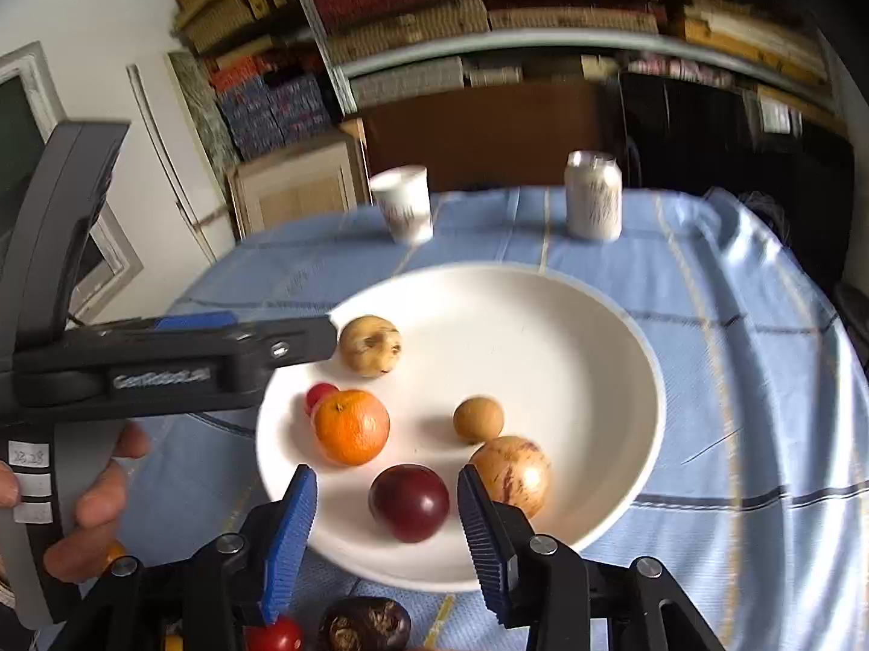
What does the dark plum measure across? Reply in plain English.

Side to side, the width of the dark plum is about 3.9 cm.

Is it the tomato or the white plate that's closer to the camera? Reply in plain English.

From the camera's viewpoint, the closer of the tomato and the white plate is the tomato.

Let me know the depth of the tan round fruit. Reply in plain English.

Relative to the camera, the tan round fruit sits at a depth of 25.1 cm.

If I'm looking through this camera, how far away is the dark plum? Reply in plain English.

The picture puts the dark plum at a depth of 16.1 cm.

